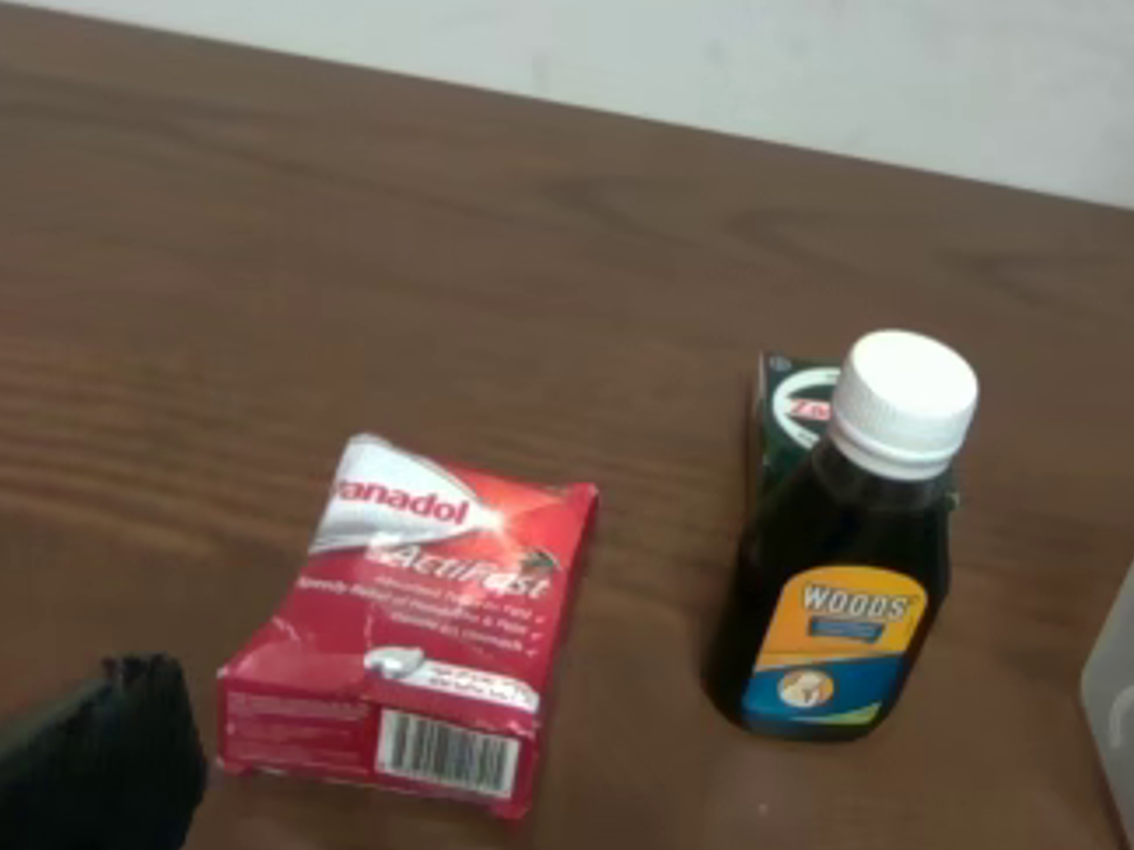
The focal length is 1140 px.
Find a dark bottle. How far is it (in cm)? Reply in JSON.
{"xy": [845, 547], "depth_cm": 25.8}
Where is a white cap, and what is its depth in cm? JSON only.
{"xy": [904, 393], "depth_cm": 24.5}
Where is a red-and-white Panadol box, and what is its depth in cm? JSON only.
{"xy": [386, 683], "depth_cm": 24.6}
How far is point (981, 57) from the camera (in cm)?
58.4
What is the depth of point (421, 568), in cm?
26.9
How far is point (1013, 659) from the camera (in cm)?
33.6
